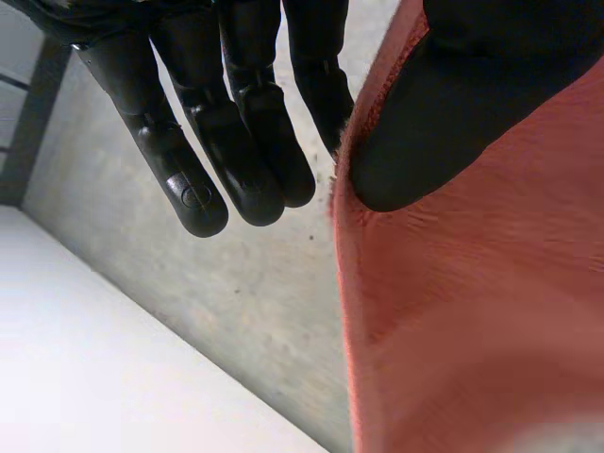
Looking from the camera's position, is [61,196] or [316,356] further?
[61,196]

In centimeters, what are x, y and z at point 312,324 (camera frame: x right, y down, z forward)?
(1.6, 15.6, 61.1)

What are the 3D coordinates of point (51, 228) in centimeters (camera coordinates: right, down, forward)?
(-66.6, -0.2, 97.3)

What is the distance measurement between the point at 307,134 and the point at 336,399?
1.473 feet

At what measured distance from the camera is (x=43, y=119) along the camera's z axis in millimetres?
1026

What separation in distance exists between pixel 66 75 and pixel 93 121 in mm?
204

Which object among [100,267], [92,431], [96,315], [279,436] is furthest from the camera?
[100,267]

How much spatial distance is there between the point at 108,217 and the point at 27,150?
1.253 feet

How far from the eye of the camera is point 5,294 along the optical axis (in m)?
0.661

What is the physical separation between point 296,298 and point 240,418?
0.208 m

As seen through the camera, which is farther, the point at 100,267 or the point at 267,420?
the point at 100,267

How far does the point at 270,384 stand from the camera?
0.634 meters

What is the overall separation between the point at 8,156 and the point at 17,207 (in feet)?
0.481

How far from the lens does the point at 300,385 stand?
0.605 metres

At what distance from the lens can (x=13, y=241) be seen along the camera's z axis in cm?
86.1

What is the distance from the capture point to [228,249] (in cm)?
71.0

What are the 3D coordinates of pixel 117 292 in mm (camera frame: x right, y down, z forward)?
(-410, 138, 814)

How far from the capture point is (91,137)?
93.4 cm

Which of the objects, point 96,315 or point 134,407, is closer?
point 134,407

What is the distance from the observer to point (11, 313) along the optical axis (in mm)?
622

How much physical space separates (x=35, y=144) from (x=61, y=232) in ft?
0.946

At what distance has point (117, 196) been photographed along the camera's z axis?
86.6 centimetres

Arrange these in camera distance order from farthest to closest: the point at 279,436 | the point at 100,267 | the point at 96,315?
the point at 100,267, the point at 96,315, the point at 279,436
